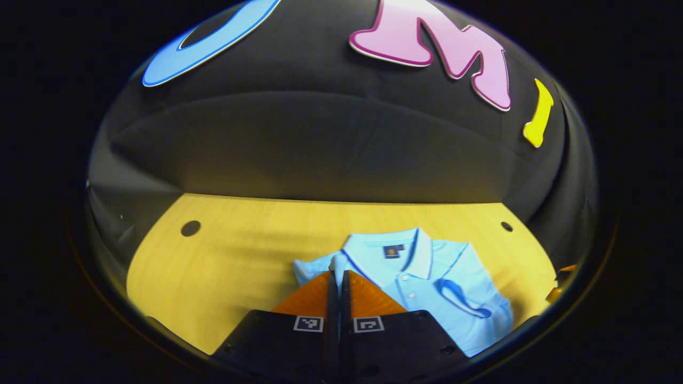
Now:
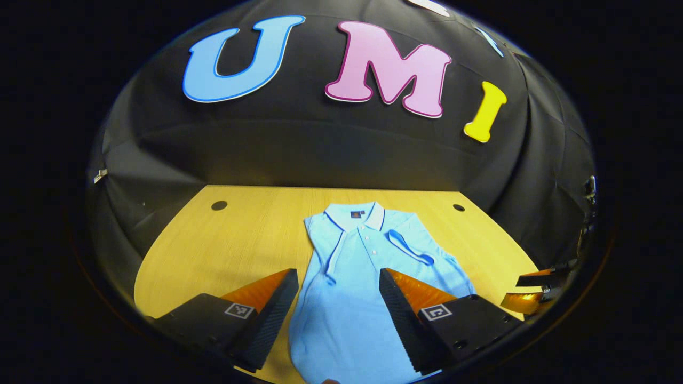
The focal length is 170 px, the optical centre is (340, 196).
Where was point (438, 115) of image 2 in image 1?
[507, 108]
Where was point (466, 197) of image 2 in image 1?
[509, 210]
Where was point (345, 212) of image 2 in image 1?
[375, 247]
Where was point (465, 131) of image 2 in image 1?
[524, 132]
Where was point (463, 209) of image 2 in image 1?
[511, 228]
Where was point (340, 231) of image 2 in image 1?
hidden
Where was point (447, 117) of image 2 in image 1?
[513, 113]
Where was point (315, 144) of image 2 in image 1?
[330, 135]
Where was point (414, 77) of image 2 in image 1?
[479, 53]
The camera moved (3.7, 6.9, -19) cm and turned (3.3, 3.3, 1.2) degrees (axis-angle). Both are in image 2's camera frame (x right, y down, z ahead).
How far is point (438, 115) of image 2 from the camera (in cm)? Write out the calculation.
Match in image 1: (507, 108)
Lens distortion: too large to triangulate
Depth by eye ≈ 39.0 cm
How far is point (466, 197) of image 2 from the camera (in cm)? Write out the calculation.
Match in image 1: (509, 210)
Lens distortion: too large to triangulate
Depth by eye ≈ 64.1 cm
